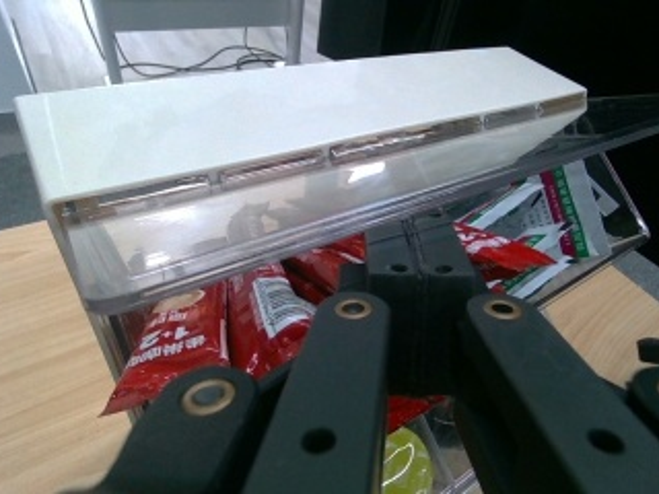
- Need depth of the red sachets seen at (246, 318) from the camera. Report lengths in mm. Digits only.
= 132
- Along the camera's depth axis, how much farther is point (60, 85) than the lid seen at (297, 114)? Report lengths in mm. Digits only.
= 1691
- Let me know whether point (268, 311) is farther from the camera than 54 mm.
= Yes.
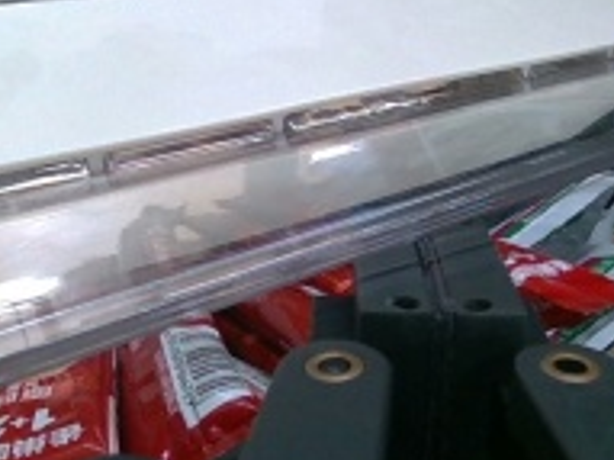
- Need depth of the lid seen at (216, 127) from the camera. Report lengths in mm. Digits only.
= 162
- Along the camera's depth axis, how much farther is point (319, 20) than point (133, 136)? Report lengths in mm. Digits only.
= 56
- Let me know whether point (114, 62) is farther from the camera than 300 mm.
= No.
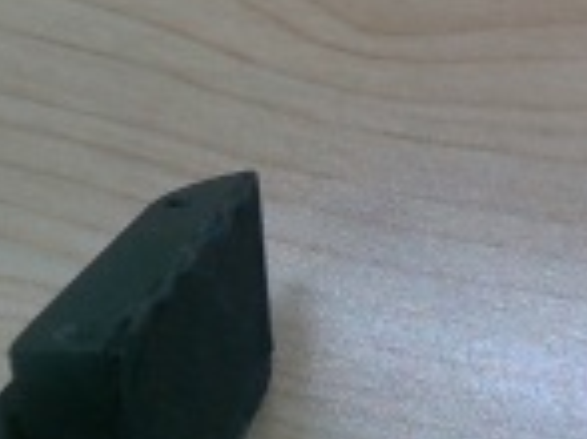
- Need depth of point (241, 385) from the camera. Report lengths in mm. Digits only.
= 90
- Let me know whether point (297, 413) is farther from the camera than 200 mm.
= No.
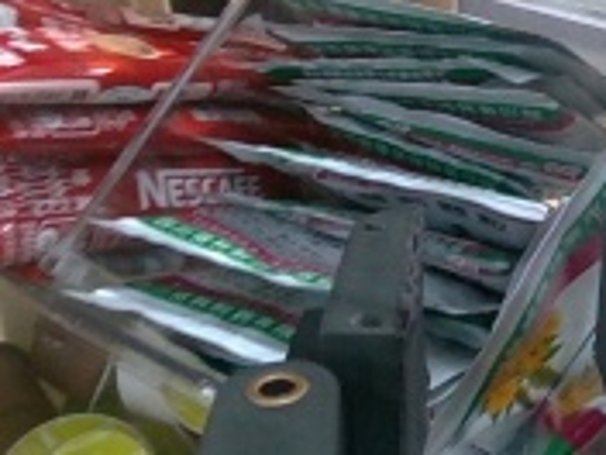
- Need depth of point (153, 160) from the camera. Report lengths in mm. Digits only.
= 167
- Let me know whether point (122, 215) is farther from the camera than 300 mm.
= No.
